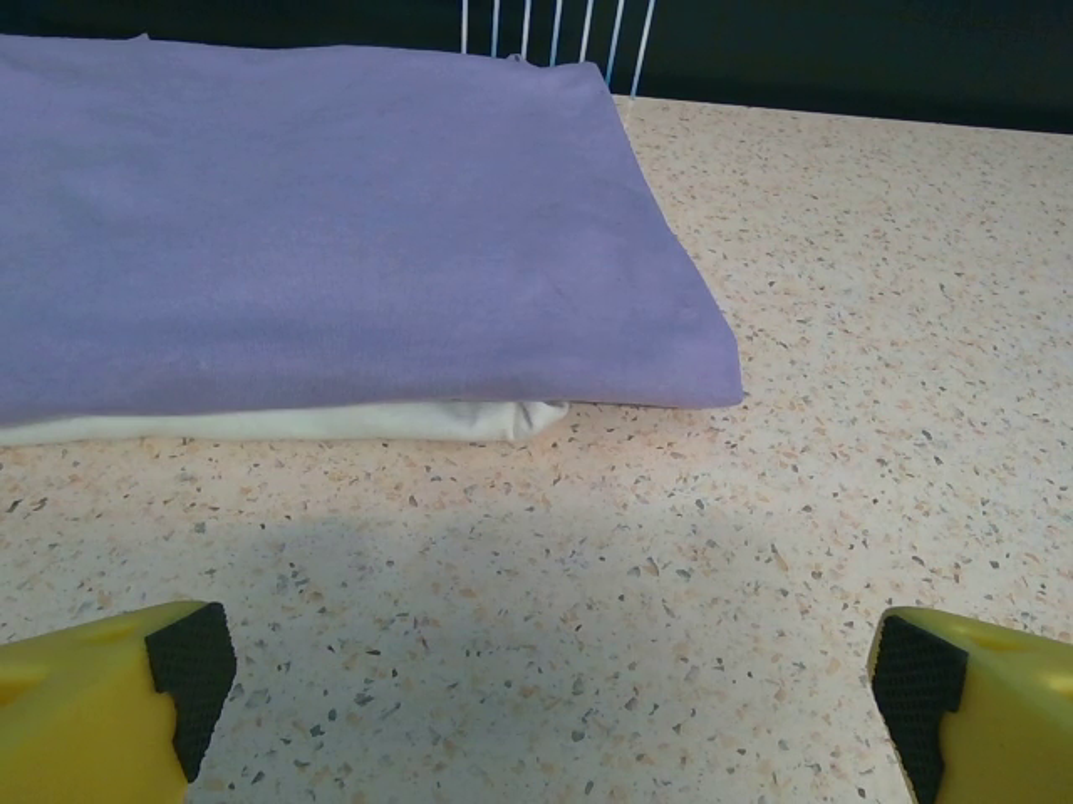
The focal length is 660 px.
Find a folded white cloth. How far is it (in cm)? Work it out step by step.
Position in the image: (336, 419)
Edges: (15, 426), (555, 421)
Size in pixels = sqrt((555 - 15)^2 + (426 - 421)^2) = 540 px
Physical size: about 15.3 cm
Distance from the camera = focal length * physical size / size in pixels = 660 * 15.3 / 540 = 18.7 cm
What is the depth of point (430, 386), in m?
0.19
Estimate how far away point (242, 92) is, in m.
0.27
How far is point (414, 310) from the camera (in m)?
0.20
